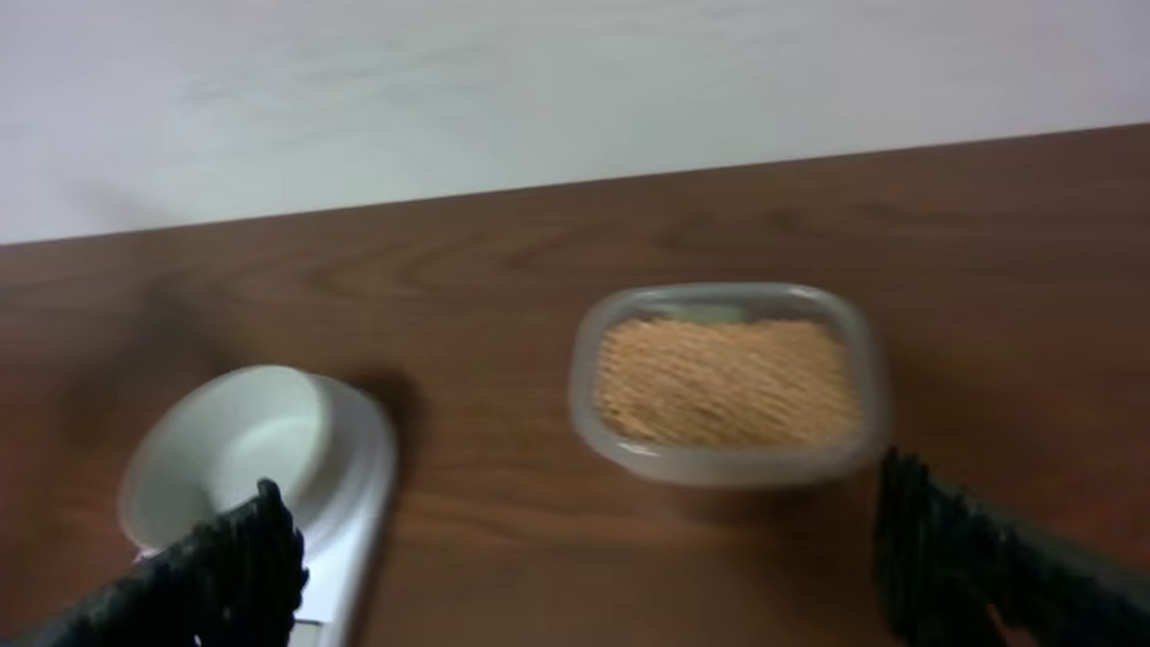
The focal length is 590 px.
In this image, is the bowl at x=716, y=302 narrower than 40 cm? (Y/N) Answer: Y
